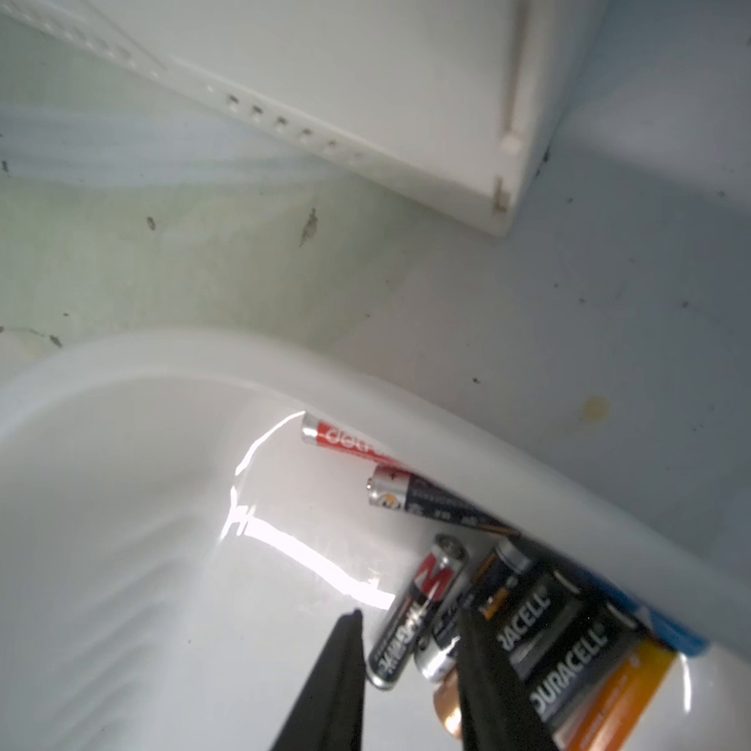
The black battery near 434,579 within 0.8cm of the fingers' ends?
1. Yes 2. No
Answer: 2. No
